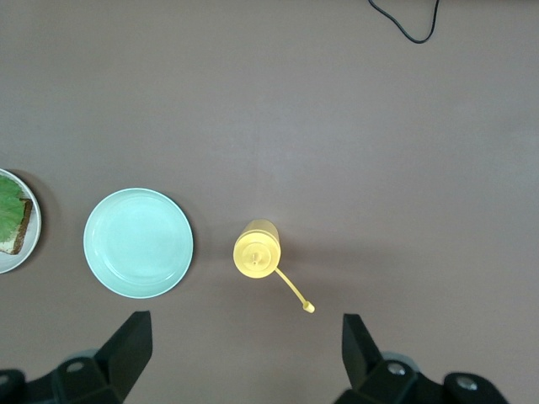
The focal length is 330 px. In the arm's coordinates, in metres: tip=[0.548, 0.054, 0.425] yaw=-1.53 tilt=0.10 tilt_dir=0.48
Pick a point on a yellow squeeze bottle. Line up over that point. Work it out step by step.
Yellow squeeze bottle: pixel (257, 248)
Going straight down, the gripper lands at: (269, 243)
Error right in the image ≈ -0.016 m
Error up in the image ≈ -0.006 m
Image right, in the arm's axes = (cos(yaw), sin(yaw)) = (cos(-1.53), sin(-1.53)) = (0.041, -0.999)
Image up, in the arm's axes = (-sin(yaw), cos(yaw)) = (0.999, 0.041)
Move = error right * image right + error up * image up = -0.016 * (0.041, -0.999) + (-0.006) * (0.999, 0.041) = (-0.007, 0.016) m
Goal = tip + move = (0.548, 0.054) + (-0.007, 0.016) = (0.541, 0.070) m
Distance to move = sqrt((-0.007)^2 + 0.016^2) = 0.017 m
Lined up before the move (within 0.02 m)? 0.017 < 0.02, so yes
